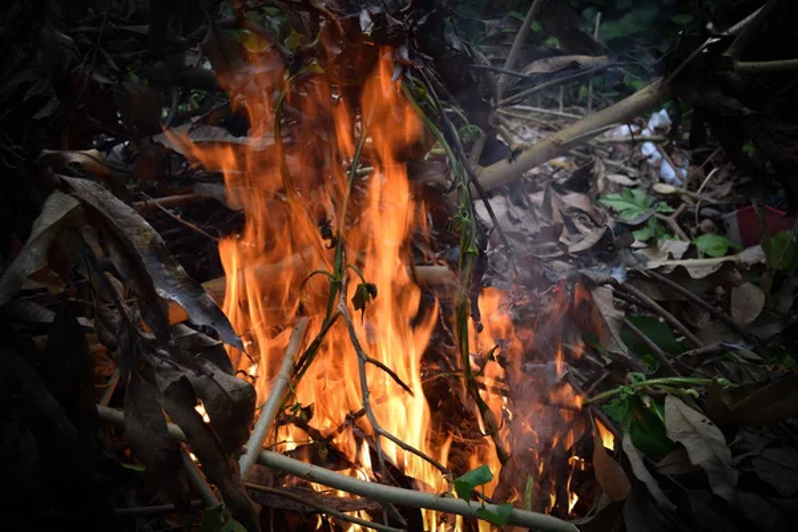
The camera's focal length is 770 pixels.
<question>I want to know how far the thin twig located at x=369, y=395 is from the camera. Answer in a sentence.</question>
<answer>The thin twig located at x=369, y=395 sits 0.763 metres from the camera.</answer>
<question>What's the grasp width for the green stem located at x=651, y=383? Answer in a sentence.</question>
<answer>In reality, the green stem located at x=651, y=383 is 0.005 metres wide.</answer>
<question>For my lab report, what is the width of the branch located at x=573, y=136? Answer in a sentence.</question>
<answer>The width across the branch located at x=573, y=136 works out to 0.028 metres.</answer>
<question>Ignore everything else; how wide is the thin twig located at x=369, y=395? Answer in a sentence.</question>
<answer>The real-world width of the thin twig located at x=369, y=395 is close to 0.008 metres.</answer>
<question>Using depth, how far is the green stem located at x=651, y=383 from the curled dry leaf located at x=154, y=258? Answer in a sentence.</question>
<answer>The real-world distance between the green stem located at x=651, y=383 and the curled dry leaf located at x=154, y=258 is approximately 0.475 metres.</answer>
<question>Which has more distance from the camera: the curled dry leaf located at x=154, y=258 or the branch located at x=573, y=136? Answer in a sentence.</question>
<answer>Of the branch located at x=573, y=136 and the curled dry leaf located at x=154, y=258, the one with the larger depth is the branch.</answer>
<question>If I'm looking through this camera, how far away is the green stem located at x=651, y=383? Answer in a sentence.</question>
<answer>The range from the camera to the green stem located at x=651, y=383 is 0.751 metres.</answer>
